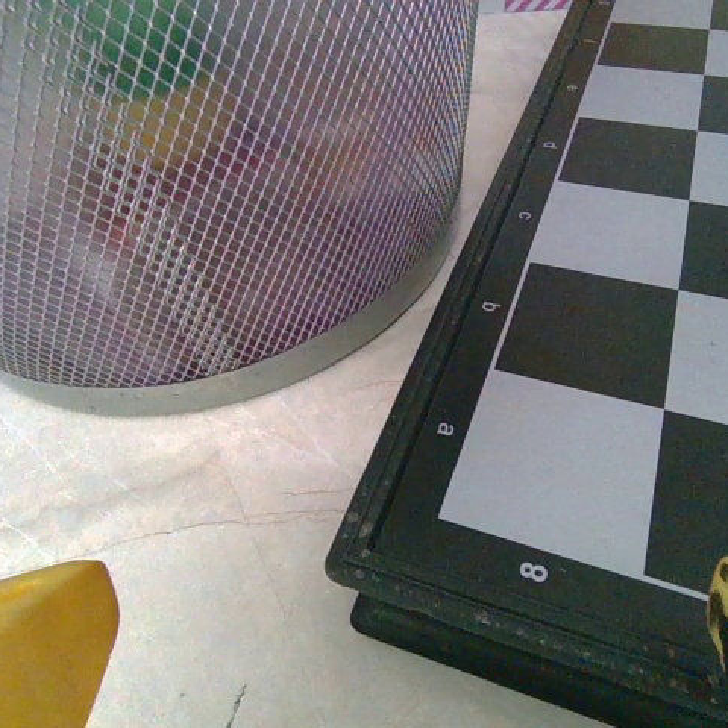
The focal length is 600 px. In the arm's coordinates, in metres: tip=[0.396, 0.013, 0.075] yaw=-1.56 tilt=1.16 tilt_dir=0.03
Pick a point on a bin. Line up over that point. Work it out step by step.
Bin: at (188, 197)
Spot straight below the gripper: (423, 682)
Error right in the image ≈ -0.049 m
Error up in the image ≈ 0.084 m
Image right, in the arm's axes = (cos(yaw), sin(yaw)) = (cos(-1.56), sin(-1.56)) = (0.011, -1.000)
Image up, in the arm's axes = (-sin(yaw), cos(yaw)) = (1.000, 0.011)
Move = error right × image right + error up × image up = -0.049 × (0.011, -1.000) + 0.084 × (1.000, 0.011) = (0.083, 0.050) m
Target = tip + move = (0.396, 0.013) + (0.083, 0.050) = (0.479, 0.063) m
Length of the move = √(0.083² + 0.050²) = 0.097 m
Lined up before the move (within 0.02 m)? 0.097 ≥ 0.02, so no
